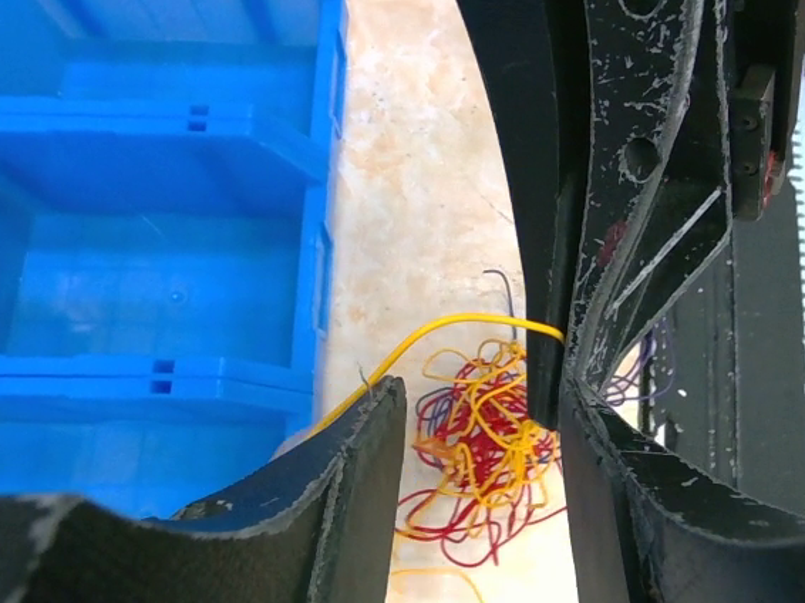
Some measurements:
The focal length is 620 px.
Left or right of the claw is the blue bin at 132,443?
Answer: left
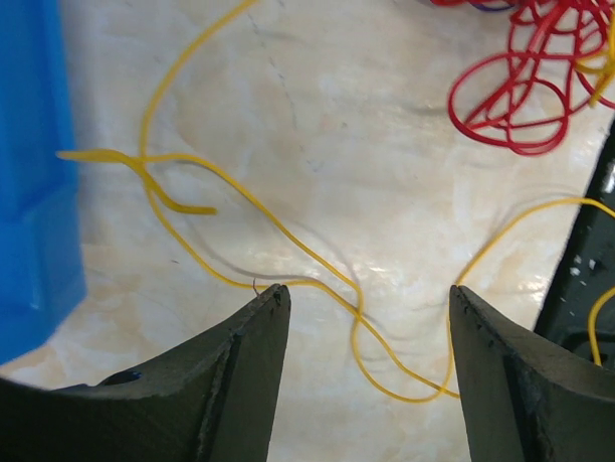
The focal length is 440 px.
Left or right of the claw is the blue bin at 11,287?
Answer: left
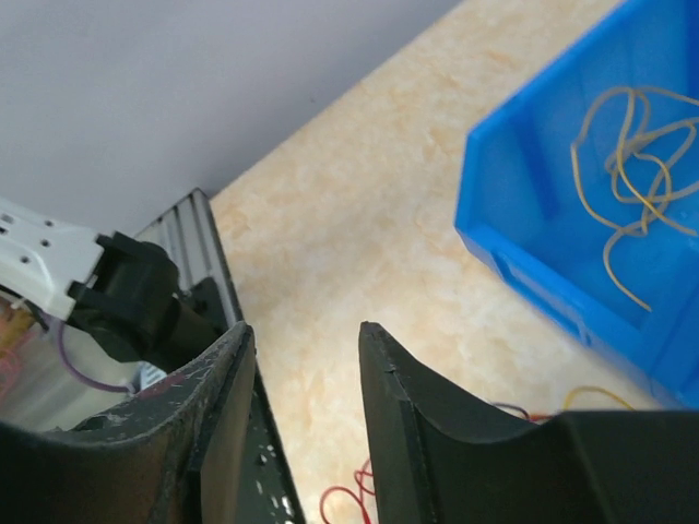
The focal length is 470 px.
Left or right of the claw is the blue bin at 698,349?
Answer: right
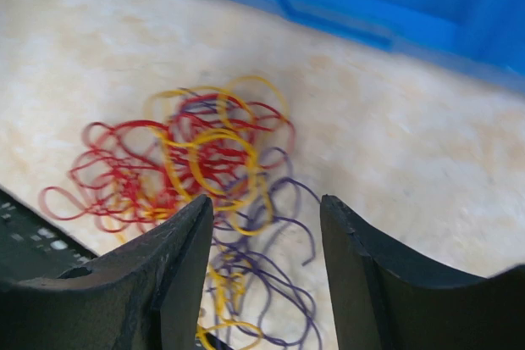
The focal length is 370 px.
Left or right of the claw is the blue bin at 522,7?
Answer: right
